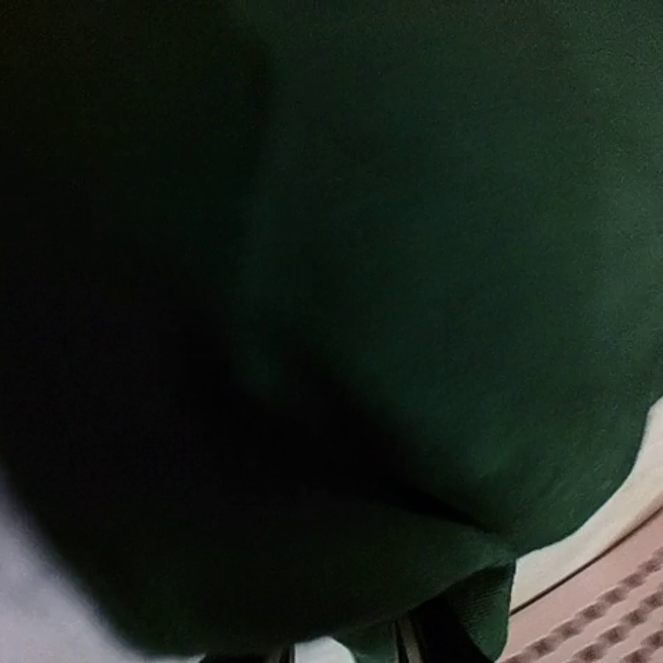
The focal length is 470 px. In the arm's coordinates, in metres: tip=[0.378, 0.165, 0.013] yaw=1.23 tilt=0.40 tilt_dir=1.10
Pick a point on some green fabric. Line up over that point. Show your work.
Green fabric: at (445, 276)
Going straight down, the gripper lands at: (336, 562)
Error right in the image: about 0.022 m
Error up in the image: about 0.061 m
Image right, in the arm's axes = (cos(yaw), sin(yaw)) = (cos(1.23), sin(1.23)) = (0.334, 0.942)
Image up, in the arm's axes = (-sin(yaw), cos(yaw)) = (-0.942, 0.334)
Move = error right * image right + error up * image up = 0.022 * (0.334, 0.942) + 0.061 * (-0.942, 0.334) = (-0.050, 0.041) m
New position = tip + move = (0.378, 0.165) + (-0.050, 0.041) = (0.328, 0.206) m
Length of the move = sqrt((-0.050)^2 + 0.041^2) = 0.065 m
Lined up before moving (within 0.02 m)? 0.065 >= 0.02, so no
